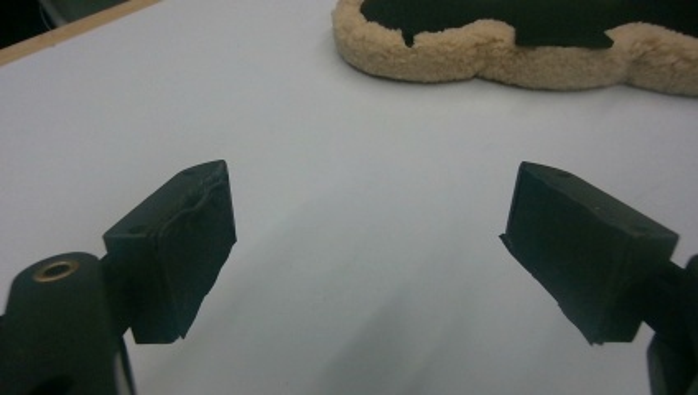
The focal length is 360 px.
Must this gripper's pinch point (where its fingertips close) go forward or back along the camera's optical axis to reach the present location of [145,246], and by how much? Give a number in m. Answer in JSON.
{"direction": "back", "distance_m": 0.039}

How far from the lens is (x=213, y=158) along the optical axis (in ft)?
0.690

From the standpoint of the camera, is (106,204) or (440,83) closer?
(106,204)

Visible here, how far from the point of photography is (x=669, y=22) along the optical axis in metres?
0.229

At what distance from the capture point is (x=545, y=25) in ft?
0.718

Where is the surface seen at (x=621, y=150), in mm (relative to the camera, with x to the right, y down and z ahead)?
(146, -25, 190)

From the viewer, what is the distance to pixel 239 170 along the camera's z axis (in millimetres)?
202

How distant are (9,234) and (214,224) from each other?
0.169 m

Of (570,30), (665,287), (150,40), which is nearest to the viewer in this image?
(665,287)

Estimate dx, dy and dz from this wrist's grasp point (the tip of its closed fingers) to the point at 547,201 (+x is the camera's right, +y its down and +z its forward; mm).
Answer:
(41, 6, -25)

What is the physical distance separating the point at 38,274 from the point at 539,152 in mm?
210

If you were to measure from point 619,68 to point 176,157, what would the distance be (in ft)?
0.878

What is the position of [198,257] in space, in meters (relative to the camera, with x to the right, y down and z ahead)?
(-0.035, 0.014, 0.083)

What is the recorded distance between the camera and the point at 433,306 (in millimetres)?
142

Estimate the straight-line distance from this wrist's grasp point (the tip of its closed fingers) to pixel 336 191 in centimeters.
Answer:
7.9

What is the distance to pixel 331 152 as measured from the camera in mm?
206

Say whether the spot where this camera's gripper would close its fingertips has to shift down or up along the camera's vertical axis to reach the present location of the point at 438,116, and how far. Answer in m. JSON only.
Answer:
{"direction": "up", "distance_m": 0.046}

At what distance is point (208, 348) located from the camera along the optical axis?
5.45 inches

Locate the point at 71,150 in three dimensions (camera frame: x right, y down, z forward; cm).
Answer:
(-17.7, -3.0, 22.5)

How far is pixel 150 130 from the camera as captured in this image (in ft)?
0.762

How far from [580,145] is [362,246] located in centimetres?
13.5

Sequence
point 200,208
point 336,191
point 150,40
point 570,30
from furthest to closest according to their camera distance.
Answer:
1. point 150,40
2. point 570,30
3. point 336,191
4. point 200,208

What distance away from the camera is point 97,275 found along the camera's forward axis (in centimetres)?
6.5

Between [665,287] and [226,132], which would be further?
[226,132]

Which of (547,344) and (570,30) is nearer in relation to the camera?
(547,344)

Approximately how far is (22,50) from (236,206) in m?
0.306

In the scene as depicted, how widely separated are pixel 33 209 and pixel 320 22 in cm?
25.7
